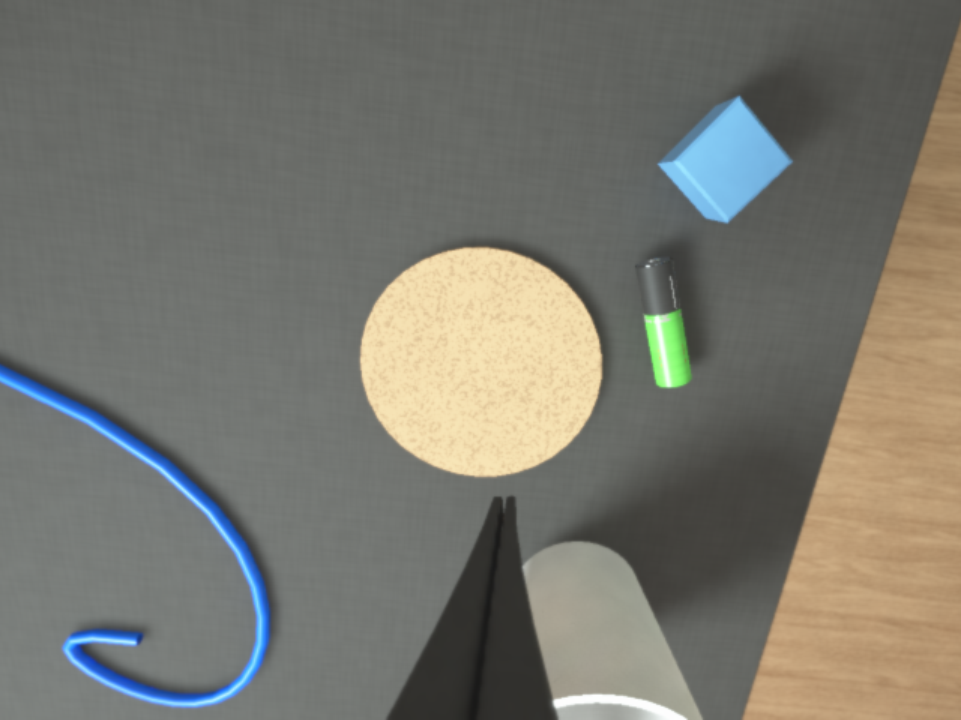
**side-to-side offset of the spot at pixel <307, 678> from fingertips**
left by 4.4 inches

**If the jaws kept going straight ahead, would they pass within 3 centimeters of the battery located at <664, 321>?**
no

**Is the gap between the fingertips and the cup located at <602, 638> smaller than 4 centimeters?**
no

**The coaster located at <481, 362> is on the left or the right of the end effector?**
left

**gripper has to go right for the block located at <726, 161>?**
yes

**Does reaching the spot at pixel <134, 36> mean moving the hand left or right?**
left

